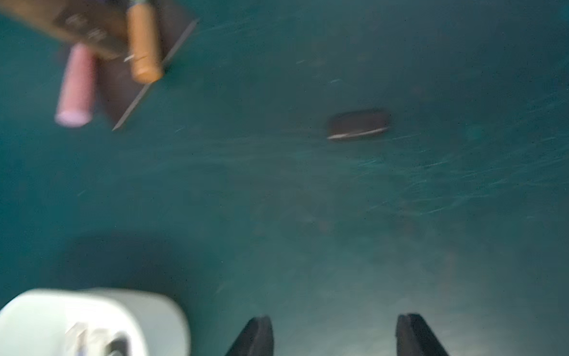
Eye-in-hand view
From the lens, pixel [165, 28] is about 379 mm away.
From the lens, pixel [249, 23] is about 341 mm away.
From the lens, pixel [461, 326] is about 234 mm away.
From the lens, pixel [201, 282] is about 319 mm away.
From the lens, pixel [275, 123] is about 314 mm away.
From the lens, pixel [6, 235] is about 419 mm away.
